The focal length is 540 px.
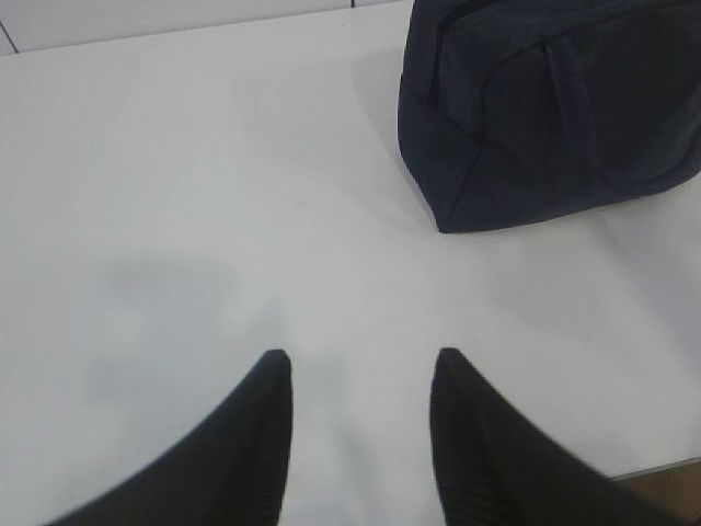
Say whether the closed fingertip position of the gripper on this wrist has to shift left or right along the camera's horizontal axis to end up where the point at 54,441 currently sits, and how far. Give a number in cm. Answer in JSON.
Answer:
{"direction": "left", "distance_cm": 19.2}

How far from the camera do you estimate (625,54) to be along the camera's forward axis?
31.8 centimetres

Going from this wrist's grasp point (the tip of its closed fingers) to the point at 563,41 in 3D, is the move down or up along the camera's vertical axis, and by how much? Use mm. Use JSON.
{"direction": "up", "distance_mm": 146}

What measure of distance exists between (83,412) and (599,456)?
327 mm

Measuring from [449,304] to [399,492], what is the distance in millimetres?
134

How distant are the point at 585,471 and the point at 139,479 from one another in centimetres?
5.9

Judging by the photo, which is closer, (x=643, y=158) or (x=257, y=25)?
(x=643, y=158)

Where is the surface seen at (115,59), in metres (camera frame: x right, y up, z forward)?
(-0.259, 0.204, 0.599)

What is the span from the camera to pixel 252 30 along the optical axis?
0.623m

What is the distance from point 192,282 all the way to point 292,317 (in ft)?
0.284

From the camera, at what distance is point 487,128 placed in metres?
0.349

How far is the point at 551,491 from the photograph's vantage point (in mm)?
67

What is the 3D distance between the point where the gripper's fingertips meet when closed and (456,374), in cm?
2.7

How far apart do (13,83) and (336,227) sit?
406 mm

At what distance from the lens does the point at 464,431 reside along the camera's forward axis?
0.290 feet

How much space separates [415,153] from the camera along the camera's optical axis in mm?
449

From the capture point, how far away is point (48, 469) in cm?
33.7

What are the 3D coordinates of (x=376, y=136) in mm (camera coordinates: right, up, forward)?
(24, 102, 506)

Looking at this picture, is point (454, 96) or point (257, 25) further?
point (257, 25)

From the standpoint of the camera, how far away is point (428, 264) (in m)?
0.417

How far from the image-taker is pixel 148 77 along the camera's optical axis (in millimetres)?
577

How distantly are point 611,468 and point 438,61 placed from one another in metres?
0.277

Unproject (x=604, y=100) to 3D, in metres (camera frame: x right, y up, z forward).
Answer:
(0.153, 0.088, 0.329)

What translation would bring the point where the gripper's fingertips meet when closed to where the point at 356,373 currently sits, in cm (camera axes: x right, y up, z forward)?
(0.2, -5.5, 24.5)
